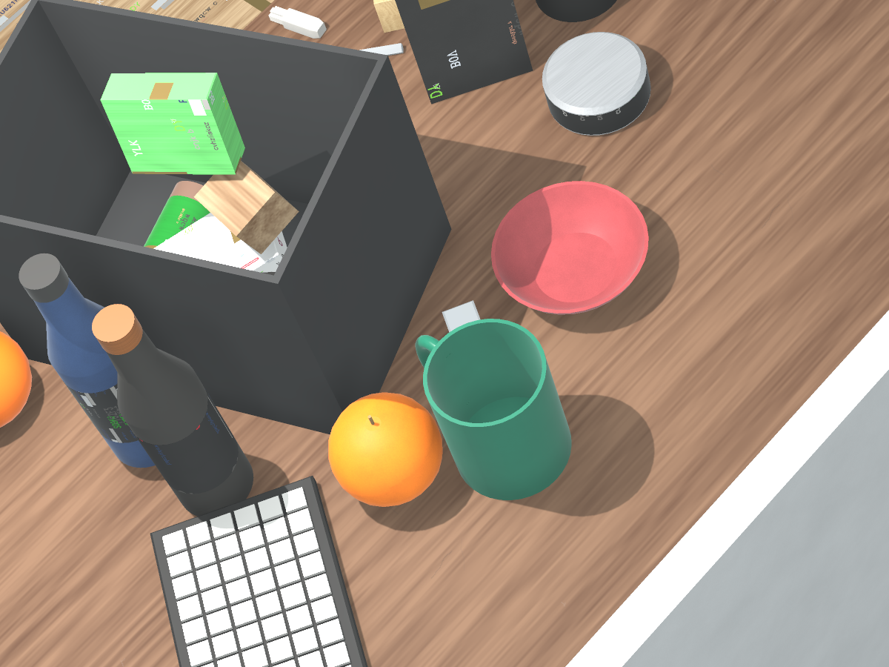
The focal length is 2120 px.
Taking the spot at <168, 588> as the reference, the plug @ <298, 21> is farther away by 0.27 m.
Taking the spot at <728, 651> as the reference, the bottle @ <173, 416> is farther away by 0.45 m.
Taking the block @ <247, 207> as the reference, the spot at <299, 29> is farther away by 0.27 m.
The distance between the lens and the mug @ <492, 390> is 1.58 m.
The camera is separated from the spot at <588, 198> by 1.65 m.
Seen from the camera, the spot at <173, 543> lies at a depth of 1.57 m.
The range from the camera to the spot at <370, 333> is 1.59 m.
